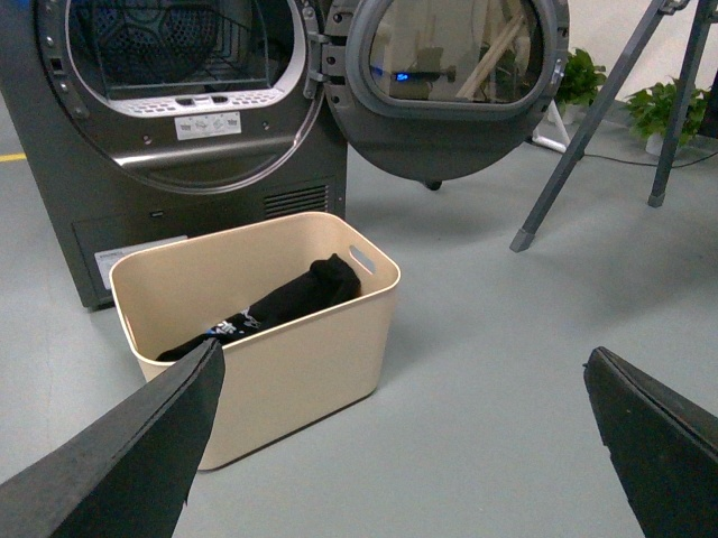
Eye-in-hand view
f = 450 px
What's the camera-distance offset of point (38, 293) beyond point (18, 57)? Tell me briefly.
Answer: Roughly 27.3 cm.
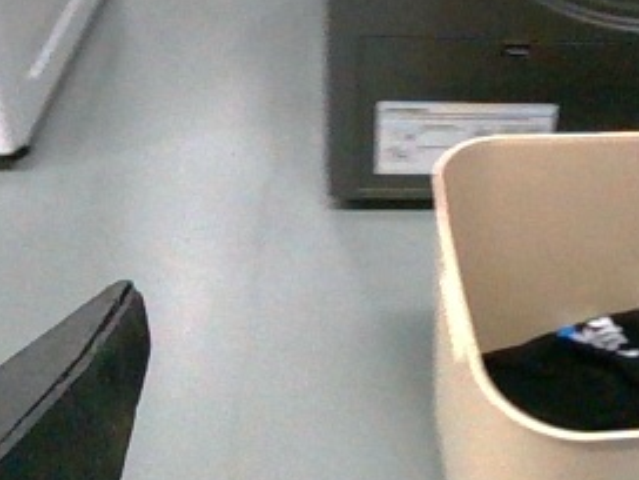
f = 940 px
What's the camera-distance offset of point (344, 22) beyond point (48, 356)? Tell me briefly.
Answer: Roughly 75.9 cm.
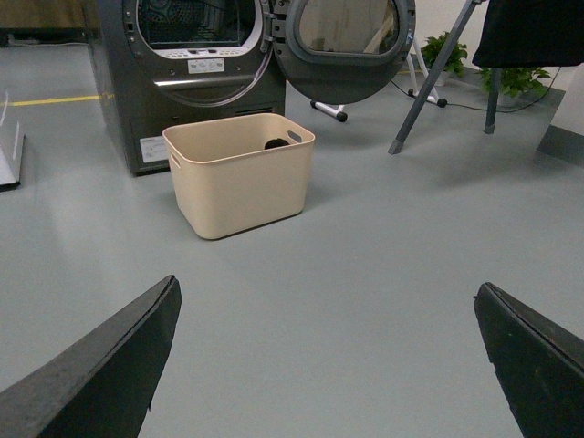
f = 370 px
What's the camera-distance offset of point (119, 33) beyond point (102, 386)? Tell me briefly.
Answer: Roughly 94.1 cm.
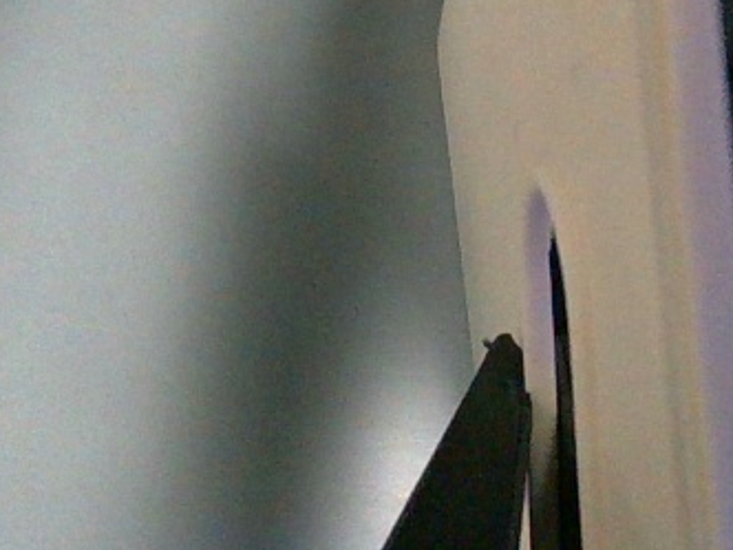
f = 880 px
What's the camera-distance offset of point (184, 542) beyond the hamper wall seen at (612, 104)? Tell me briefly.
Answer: Roughly 25.7 cm.
